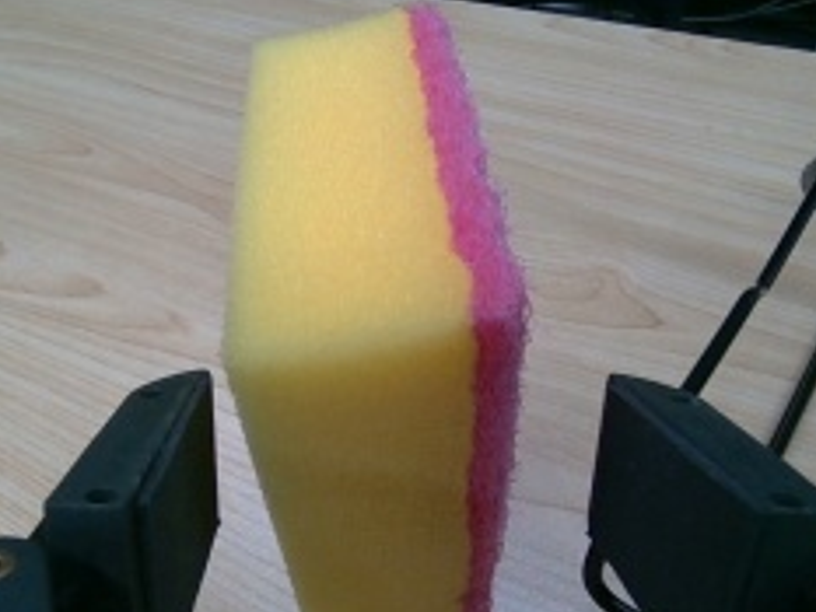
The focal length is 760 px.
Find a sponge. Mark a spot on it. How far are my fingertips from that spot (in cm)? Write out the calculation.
Where the fingertips would meet: pixel (405, 449), depth ≈ 11.2 cm
Sponge: pixel (365, 354), depth ≈ 7.4 cm
Ahead = object depth − fingertip depth = 7.4 − 11.2 = -3.8 cm
Right of the fingertips ≈ -0.7 cm
Down from the fingertips ≈ -1.1 cm
Straight-line distance = √(ahead² + right² + down²) = √((-3.8)² + (-0.7)² + (-1.1)²) = 4.0 cm
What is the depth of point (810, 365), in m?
0.20
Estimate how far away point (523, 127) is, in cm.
28.7
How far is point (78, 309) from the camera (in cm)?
24.7
